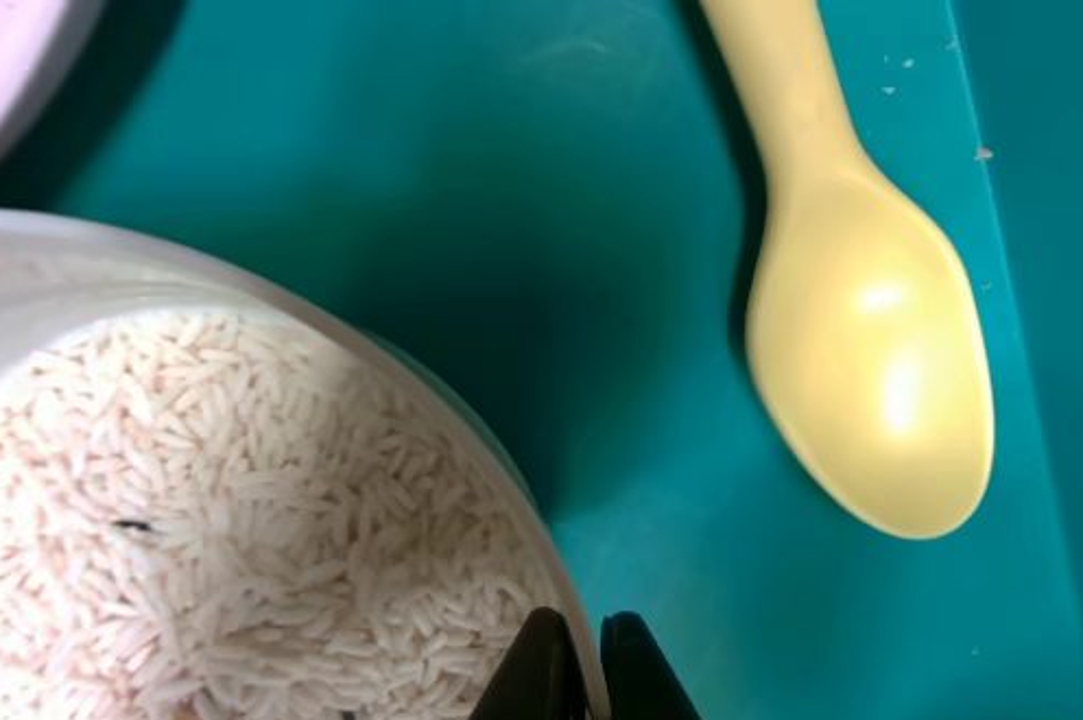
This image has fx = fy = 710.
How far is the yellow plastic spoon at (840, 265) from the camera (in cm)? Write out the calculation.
True span ≈ 2.8 cm
Endpoints: (752, 280), (952, 247)
Apparent span = √((952 - 752)² + (280 - 247)²) = 203 px
Distance = focal length · true span / apparent span = 710 · 2.8 / 203 = 9.8 cm
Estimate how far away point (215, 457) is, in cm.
9.8
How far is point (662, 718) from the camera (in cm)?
6.4
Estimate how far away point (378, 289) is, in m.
0.105
